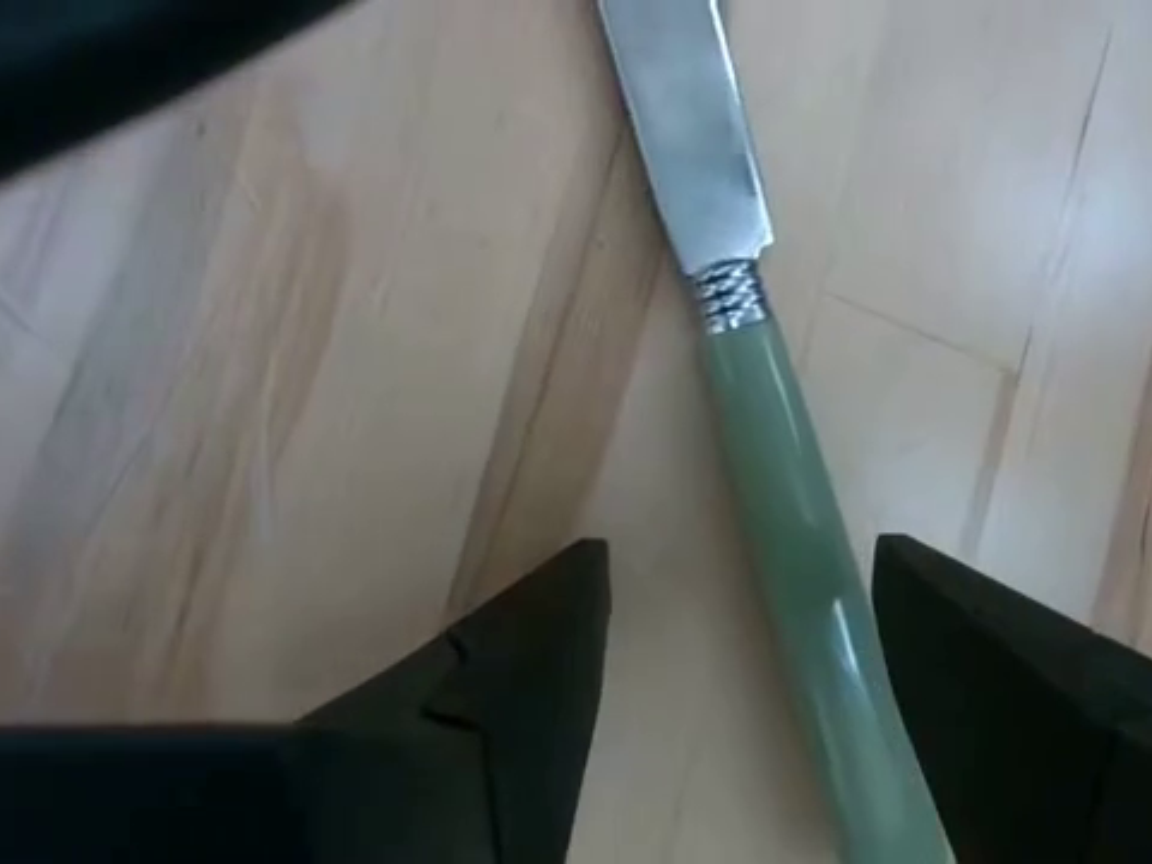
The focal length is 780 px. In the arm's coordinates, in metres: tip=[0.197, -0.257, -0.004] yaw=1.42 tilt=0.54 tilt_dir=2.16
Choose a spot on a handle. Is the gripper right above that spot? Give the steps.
Handle: pixel (793, 519)
Going straight down, the gripper lands at: (703, 562)
Gap right in the image ~ 0.010 m
Gap up in the image ~ 0.007 m
Image right, in the arm's axes = (cos(yaw), sin(yaw)) = (cos(1.42), sin(1.42)) = (0.150, 0.989)
Image up, in the arm's axes = (-sin(yaw), cos(yaw)) = (-0.989, 0.150)
Move = gap right * image right + gap up * image up = 0.010 * (0.150, 0.989) + 0.007 * (-0.989, 0.150) = (-0.005, 0.011) m
Goal = tip + move = (0.197, -0.257) + (-0.005, 0.011) = (0.192, -0.246) m
Length of the move = sqrt((-0.005)**2 + 0.011**2) = 0.012 m
Lined up (within 0.02 m)? 0.012 < 0.02, so yes
